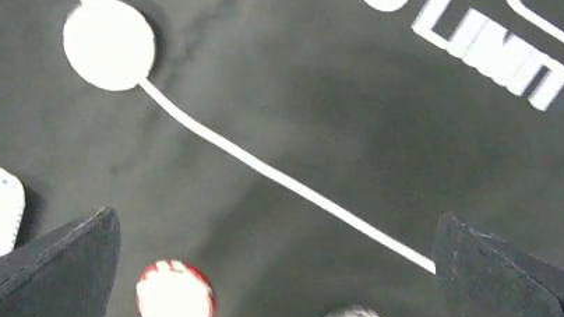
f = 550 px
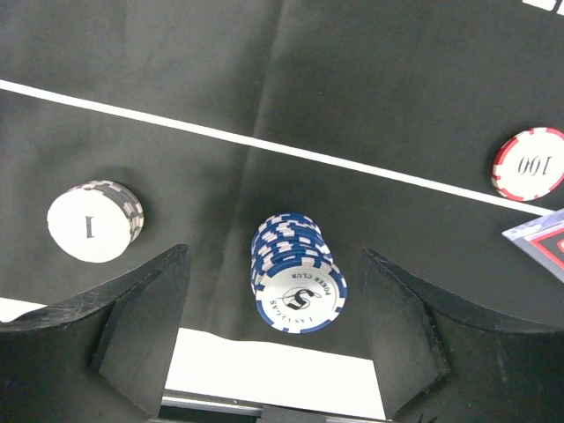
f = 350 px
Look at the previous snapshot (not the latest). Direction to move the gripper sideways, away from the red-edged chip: right.
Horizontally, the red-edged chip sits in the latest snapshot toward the right.
